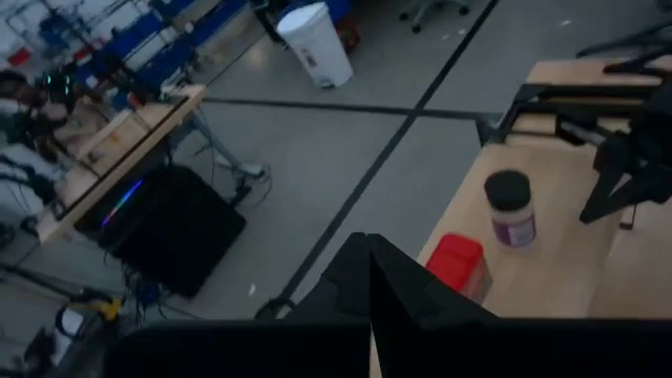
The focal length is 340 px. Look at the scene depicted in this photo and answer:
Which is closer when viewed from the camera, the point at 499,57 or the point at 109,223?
the point at 109,223

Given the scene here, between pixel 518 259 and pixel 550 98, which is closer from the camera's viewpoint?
pixel 518 259

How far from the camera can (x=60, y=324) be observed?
6.672 ft

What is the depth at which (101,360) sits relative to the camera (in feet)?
6.400

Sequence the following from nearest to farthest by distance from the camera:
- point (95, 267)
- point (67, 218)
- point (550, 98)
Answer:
1. point (550, 98)
2. point (67, 218)
3. point (95, 267)

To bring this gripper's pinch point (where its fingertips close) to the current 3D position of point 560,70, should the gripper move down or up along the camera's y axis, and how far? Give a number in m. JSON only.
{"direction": "up", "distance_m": 0.303}

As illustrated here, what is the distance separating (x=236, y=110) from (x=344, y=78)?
54.94 inches

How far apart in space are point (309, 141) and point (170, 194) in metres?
1.148

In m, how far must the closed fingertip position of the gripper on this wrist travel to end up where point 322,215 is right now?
1.955

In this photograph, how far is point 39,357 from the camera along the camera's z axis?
79.32 inches

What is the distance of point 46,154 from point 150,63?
8.834 feet

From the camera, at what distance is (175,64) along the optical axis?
15.428 ft

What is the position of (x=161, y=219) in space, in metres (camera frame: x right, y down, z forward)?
(-0.977, 0.150, 1.861)

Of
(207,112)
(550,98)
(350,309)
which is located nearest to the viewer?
(350,309)

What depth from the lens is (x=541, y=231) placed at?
42.2 cm

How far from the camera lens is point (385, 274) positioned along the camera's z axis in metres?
0.079

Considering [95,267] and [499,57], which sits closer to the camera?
[499,57]

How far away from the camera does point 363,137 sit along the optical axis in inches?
94.07

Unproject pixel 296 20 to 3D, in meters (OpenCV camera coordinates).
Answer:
(-0.340, -1.392, 2.733)

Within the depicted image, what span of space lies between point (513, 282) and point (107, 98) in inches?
114.10

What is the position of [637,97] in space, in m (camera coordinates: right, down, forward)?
(0.570, -0.182, 0.640)

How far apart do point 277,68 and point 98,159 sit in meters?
2.510

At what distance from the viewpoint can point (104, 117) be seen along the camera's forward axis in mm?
2366

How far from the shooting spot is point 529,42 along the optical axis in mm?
2237

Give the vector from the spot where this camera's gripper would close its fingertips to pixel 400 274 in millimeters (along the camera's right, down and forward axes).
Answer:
(4, -1, -33)

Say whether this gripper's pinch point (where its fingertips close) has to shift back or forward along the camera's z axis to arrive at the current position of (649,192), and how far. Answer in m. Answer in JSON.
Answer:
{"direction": "forward", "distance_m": 0.216}

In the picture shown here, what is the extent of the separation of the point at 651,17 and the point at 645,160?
7.695 ft
